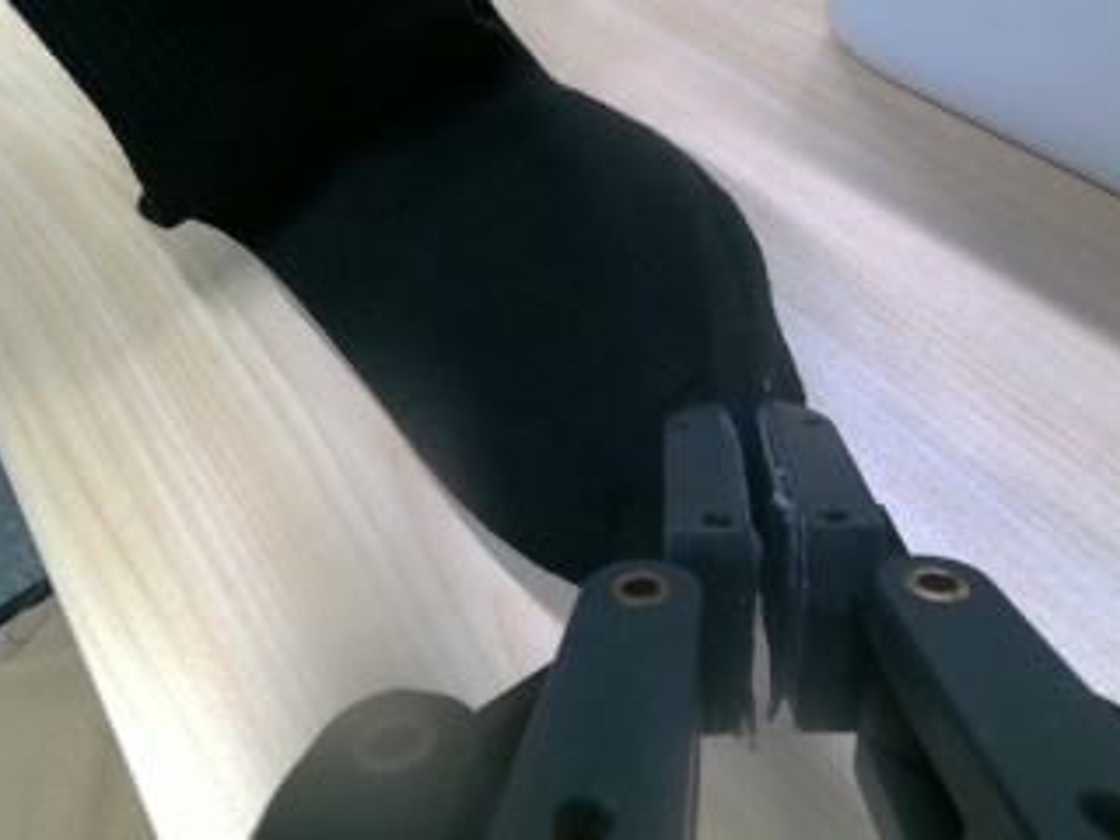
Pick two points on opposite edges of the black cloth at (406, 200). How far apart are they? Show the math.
True size: about 8.4 cm
Endpoints: (308, 309), (535, 61)
Apparent size = sqrt((535 - 308)^2 + (309 - 61)^2) = 336 px
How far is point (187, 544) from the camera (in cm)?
16.1
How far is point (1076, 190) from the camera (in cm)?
15.3
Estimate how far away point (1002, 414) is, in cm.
13.6
